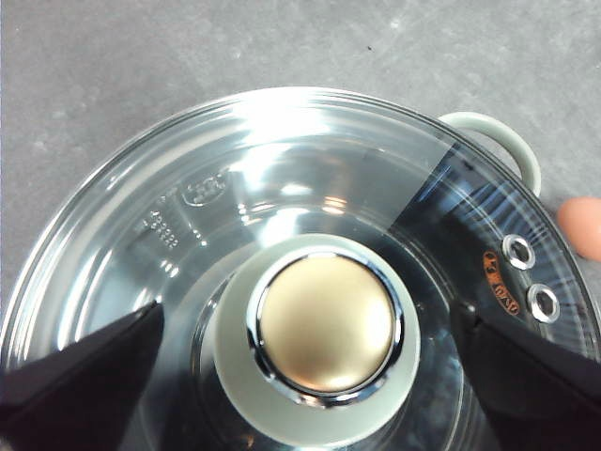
### width of the round metal-topped knob at (326, 315) (millimeters)? Return JSON.
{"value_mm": 39}

### Find the depth of the egg at (578, 215). I need it in millimeters. Return JSON.
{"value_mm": 321}

### Distance, the round metal-topped knob at (326, 315) to the egg at (578, 215) (millimeters)? Return JSON.
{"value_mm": 283}

